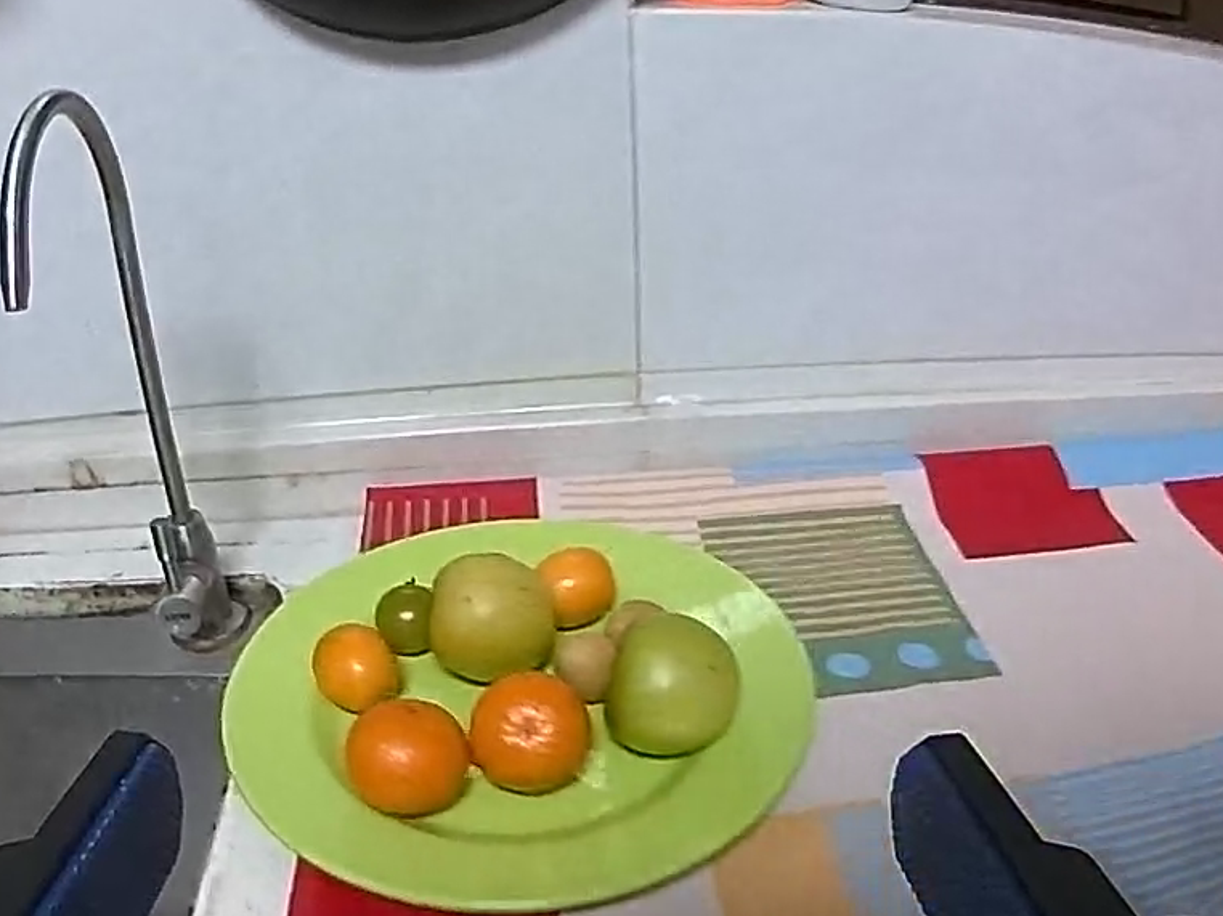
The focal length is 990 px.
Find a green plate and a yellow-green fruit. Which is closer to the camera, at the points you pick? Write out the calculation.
Green plate: pixel (631, 823), depth ~ 30.8 cm
Yellow-green fruit: pixel (488, 605), depth ~ 36.3 cm
Depths: 30.8 < 36.3
Closer to the camera: green plate
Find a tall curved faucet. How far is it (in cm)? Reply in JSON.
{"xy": [204, 613], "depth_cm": 44.6}
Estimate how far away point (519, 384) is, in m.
0.51
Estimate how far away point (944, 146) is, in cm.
45.8
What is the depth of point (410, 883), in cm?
27.9
